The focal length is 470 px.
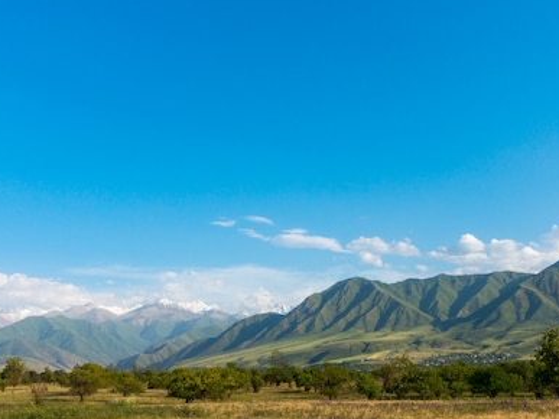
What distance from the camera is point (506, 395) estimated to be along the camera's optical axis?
73214 mm

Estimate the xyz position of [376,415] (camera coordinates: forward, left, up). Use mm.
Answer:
(33854, -7250, -15124)

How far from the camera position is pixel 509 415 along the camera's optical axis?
97.8 ft

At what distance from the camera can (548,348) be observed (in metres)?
45.8

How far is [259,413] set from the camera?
130ft

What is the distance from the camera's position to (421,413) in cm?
3358

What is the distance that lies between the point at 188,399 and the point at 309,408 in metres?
38.8

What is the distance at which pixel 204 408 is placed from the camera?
49.3 metres

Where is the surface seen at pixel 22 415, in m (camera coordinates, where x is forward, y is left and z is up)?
(37.71, 18.57, -15.27)

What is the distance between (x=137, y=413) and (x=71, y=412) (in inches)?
225

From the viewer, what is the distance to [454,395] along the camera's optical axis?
242 feet

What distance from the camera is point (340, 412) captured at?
123 feet

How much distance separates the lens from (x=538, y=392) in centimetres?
5682

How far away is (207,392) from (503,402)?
156ft

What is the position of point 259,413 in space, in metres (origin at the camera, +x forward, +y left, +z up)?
(39.69, 1.37, -17.03)
